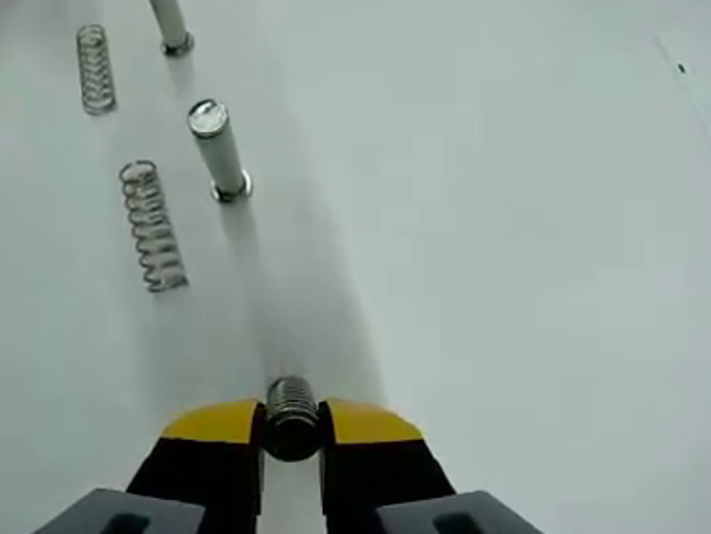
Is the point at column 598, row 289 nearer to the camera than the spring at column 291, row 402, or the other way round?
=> Pretty sure it's the spring at column 291, row 402.
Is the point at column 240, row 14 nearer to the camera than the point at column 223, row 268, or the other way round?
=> Pretty sure it's the point at column 223, row 268.
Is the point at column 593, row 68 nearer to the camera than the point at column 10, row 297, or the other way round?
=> Pretty sure it's the point at column 10, row 297.
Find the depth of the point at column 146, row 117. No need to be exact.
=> It's about 151 mm away.
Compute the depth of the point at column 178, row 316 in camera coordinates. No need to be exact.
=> 139 mm or so.
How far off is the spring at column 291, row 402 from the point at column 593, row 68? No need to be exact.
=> Somewhere around 264 mm.
